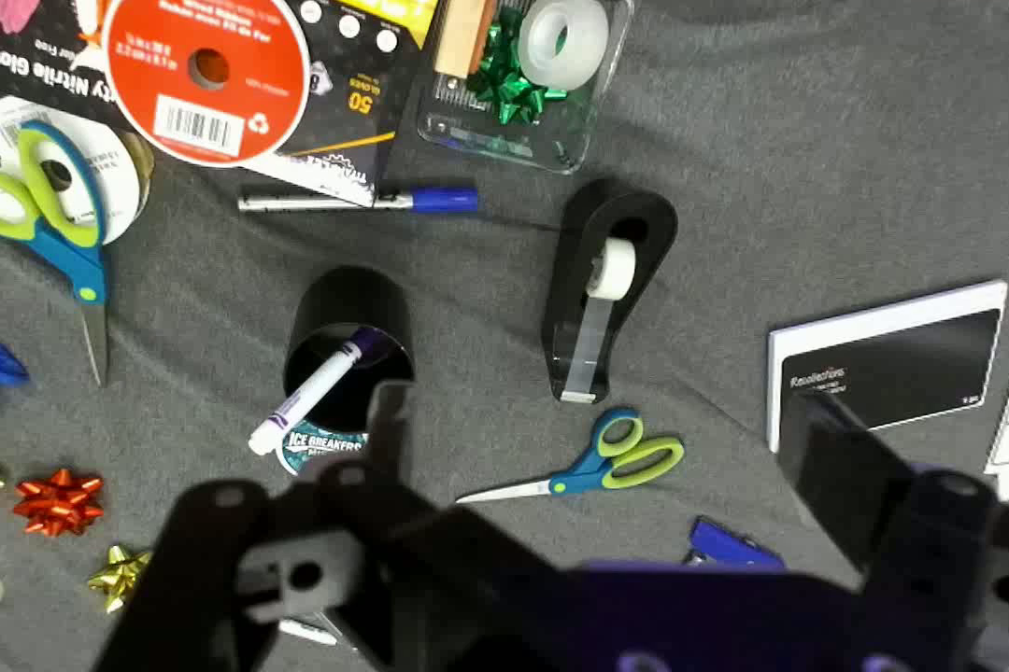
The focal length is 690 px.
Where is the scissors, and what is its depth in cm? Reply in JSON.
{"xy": [63, 241], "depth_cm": 44.6}
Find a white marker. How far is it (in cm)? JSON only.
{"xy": [267, 437], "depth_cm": 40.4}
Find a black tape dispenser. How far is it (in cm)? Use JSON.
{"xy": [620, 220], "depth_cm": 44.9}
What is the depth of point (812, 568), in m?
0.72
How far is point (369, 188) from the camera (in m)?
0.42
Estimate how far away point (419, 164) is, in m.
0.47
